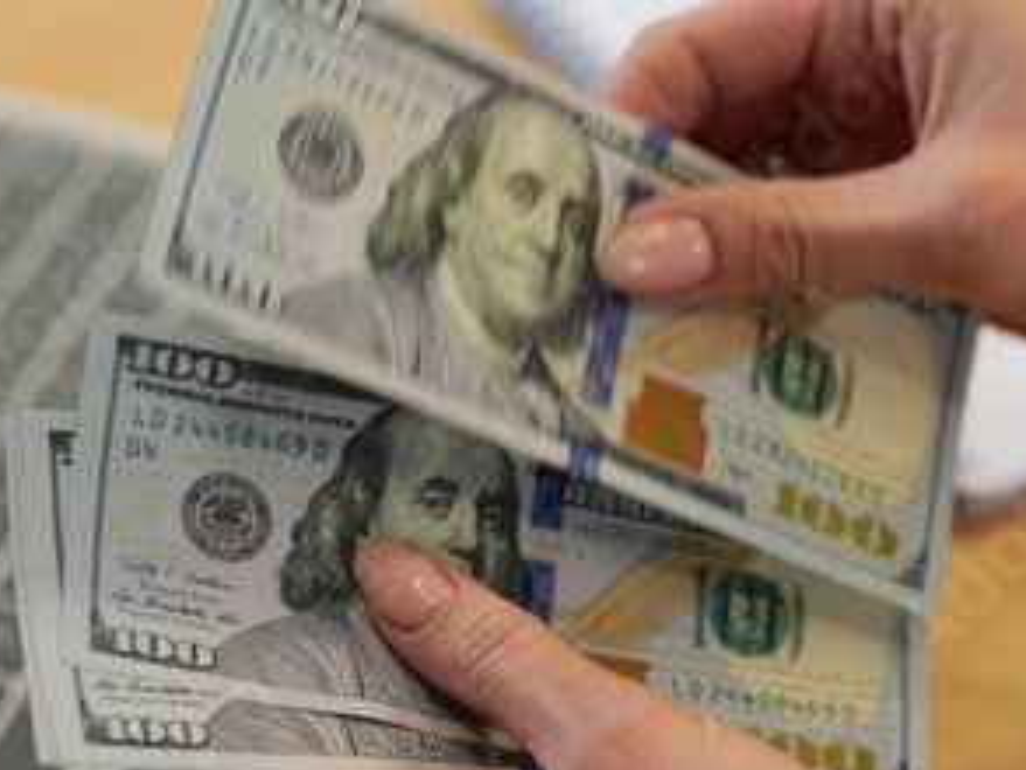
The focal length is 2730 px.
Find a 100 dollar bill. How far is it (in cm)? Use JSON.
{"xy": [351, 463], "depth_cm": 52.2}
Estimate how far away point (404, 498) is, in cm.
52.6
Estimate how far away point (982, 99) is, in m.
0.551
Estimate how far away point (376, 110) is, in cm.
53.2
